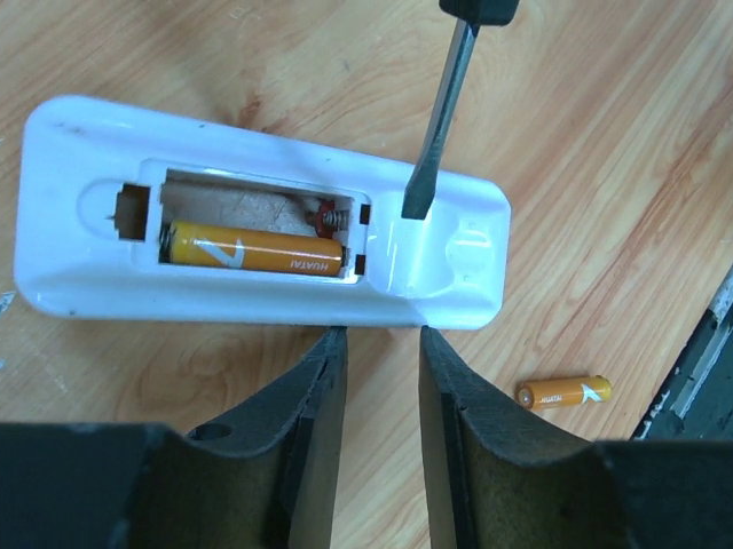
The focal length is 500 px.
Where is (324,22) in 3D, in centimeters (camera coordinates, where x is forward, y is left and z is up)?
(14.8, 1.2, 7.5)

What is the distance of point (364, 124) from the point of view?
155 millimetres

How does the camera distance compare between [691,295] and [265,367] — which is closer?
[265,367]

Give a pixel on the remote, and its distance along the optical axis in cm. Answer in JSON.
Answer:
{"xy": [81, 259], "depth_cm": 10.5}

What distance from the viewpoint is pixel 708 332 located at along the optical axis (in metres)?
0.238

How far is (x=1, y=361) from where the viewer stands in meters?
0.118

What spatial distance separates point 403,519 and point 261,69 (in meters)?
0.150

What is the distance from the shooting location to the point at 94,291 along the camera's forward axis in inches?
4.23

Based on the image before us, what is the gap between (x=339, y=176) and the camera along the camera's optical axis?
12.8cm

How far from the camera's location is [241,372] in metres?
0.142

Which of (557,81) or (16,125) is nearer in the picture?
(16,125)

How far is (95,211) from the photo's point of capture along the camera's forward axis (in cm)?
10.5

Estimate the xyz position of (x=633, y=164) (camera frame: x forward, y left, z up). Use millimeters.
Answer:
(210, -116, 48)

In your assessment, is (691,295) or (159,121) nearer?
(159,121)

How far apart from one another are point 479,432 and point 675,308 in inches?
7.92

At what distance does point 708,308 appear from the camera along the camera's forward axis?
23.9 centimetres

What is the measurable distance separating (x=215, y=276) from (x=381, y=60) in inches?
3.46
